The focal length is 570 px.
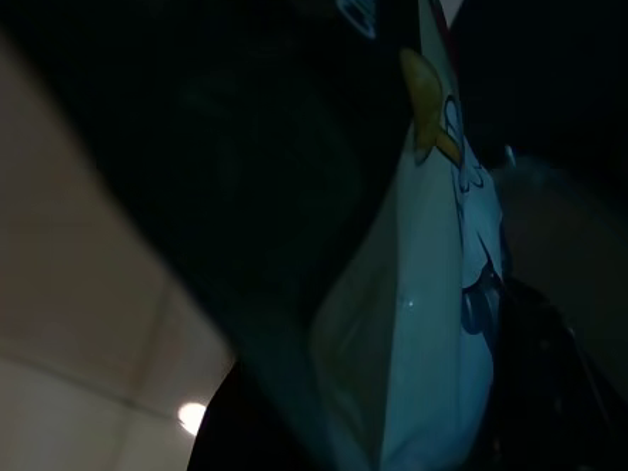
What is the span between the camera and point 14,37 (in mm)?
66

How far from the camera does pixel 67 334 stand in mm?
890

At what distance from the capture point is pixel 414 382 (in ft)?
0.22

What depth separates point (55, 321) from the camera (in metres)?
0.89

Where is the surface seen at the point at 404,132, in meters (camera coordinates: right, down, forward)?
(0.012, -0.013, 0.074)

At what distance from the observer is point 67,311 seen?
88.4 centimetres

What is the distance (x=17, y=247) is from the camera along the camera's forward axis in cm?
87.5

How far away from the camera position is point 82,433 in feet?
2.98

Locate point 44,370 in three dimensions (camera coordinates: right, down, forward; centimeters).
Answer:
(-40.9, 20.7, 90.0)

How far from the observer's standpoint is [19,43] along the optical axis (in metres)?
0.07

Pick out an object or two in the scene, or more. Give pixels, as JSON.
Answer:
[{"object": "dark snack bag", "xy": [413, 253]}]
